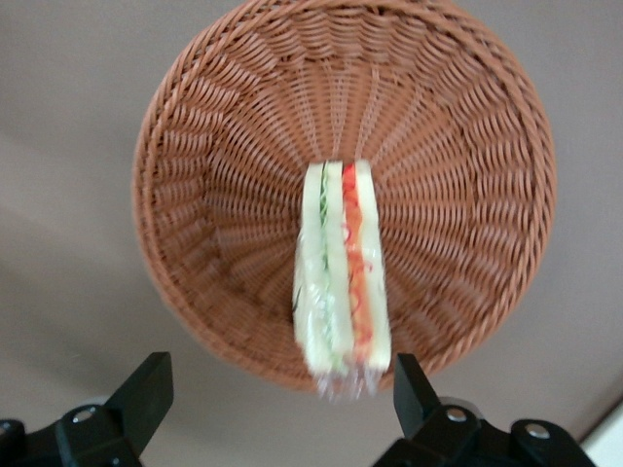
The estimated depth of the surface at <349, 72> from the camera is 28 centimetres.
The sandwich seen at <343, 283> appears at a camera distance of 23 centimetres.
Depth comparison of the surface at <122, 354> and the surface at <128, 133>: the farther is the surface at <122, 354>.
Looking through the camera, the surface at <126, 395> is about 12 centimetres away.
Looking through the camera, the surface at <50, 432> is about 10 centimetres away.
